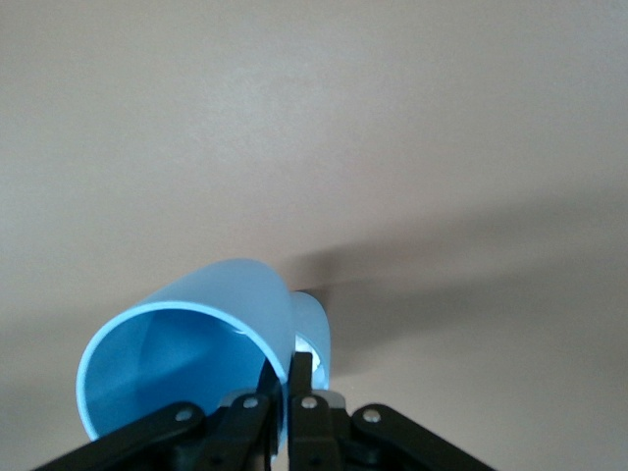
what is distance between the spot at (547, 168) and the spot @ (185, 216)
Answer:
approximately 32.2 centimeters
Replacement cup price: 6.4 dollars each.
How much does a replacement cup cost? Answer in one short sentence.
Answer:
A replacement cup costs 6.4 dollars.
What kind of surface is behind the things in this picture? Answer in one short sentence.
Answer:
It is a plain, pale beige-grey surface with soft shadows on it.
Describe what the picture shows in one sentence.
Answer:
A black gripper is at a light blue, cup-like object with an open round end, in front of a plain pale surface.
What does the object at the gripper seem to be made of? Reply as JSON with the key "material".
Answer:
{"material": "plastic"}
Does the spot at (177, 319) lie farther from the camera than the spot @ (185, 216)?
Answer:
no
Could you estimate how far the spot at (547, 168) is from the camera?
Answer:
approximately 31.4 centimeters
